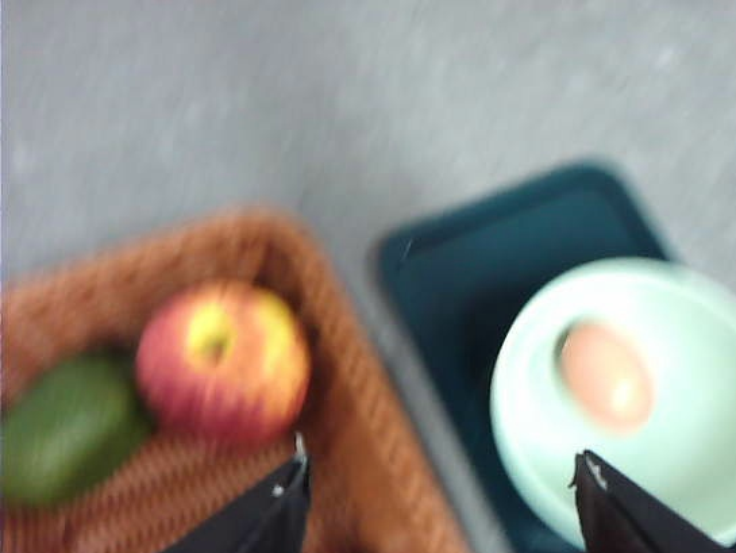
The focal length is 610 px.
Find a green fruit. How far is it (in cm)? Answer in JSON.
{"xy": [66, 425], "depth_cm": 25.9}
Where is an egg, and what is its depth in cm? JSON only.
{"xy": [605, 376], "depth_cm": 33.0}
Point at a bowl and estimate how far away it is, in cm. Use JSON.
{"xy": [715, 419], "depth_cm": 31.7}
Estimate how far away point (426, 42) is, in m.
0.413
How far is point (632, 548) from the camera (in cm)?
9.6
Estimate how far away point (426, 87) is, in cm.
40.2
